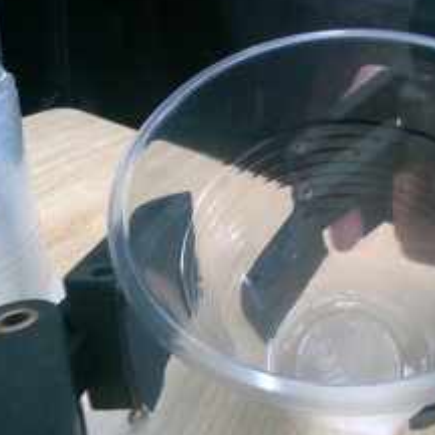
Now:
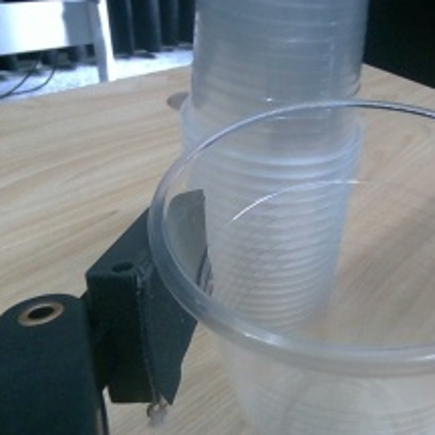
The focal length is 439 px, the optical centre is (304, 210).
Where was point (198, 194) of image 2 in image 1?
moved
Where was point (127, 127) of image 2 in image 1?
out of view
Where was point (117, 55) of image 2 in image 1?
out of view
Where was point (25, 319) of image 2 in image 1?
on the gripper
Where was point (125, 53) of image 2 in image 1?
out of view
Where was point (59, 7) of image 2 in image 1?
out of view
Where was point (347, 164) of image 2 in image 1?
hidden
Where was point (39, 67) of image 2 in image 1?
out of view
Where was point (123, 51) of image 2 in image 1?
out of view
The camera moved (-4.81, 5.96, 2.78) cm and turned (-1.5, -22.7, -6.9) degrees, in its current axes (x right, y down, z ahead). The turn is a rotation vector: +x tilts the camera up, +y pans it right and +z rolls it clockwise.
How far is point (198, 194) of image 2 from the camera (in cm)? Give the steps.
Match in image 1: it moved, so can't triangulate
Estimated depth ~ 10.7 cm
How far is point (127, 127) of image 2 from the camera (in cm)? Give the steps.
Match in image 1: out of view, so can't triangulate
Estimated depth ~ 34.8 cm
